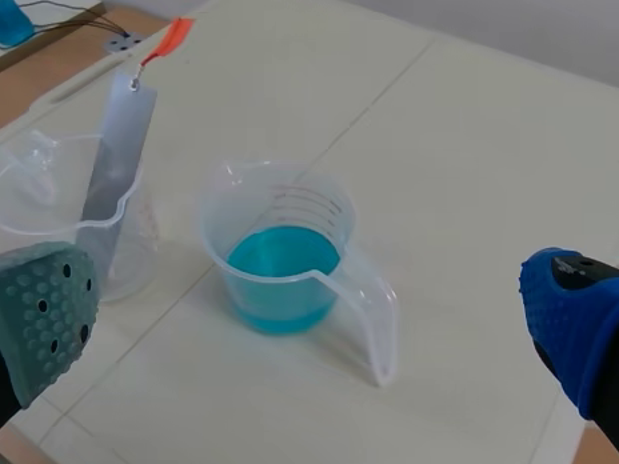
the spot at pixel (466, 407) distance from viewpoint: 0.313 meters
the spot at pixel (62, 163) distance from viewpoint: 0.371 meters
the spot at pixel (199, 122) distance from viewpoint: 0.503 meters
the spot at pixel (590, 156) distance from viewpoint: 0.447 meters
